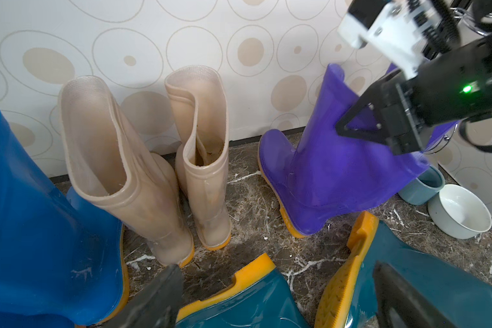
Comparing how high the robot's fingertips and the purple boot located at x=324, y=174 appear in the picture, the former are lower.
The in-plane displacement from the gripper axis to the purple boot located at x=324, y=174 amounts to 0.069 m right and 0.079 m down.
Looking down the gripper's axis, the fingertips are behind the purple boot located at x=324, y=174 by 0.203 m.
